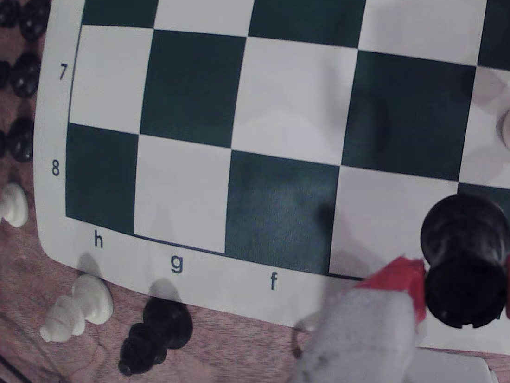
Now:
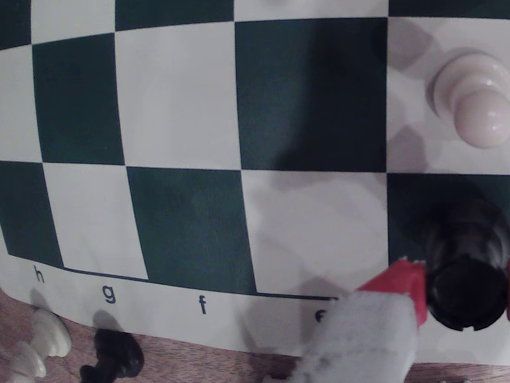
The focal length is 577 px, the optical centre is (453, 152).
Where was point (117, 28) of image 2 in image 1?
[250, 34]
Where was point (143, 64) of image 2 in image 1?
[269, 67]
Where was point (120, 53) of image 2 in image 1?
[248, 54]
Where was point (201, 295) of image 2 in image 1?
[274, 272]
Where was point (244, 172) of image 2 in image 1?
[342, 168]
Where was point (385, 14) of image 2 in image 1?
[474, 63]
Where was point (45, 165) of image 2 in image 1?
[141, 137]
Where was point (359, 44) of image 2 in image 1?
[452, 82]
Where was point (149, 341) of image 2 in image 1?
[203, 315]
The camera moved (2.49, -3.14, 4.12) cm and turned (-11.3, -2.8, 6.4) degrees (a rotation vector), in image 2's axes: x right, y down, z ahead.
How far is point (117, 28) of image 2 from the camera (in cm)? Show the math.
In image 1: (250, 34)
Lens distortion: too large to triangulate
Estimated depth ≈ 12.1 cm
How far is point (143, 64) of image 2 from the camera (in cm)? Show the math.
In image 1: (269, 67)
Lens distortion: too large to triangulate
Estimated depth ≈ 12.4 cm
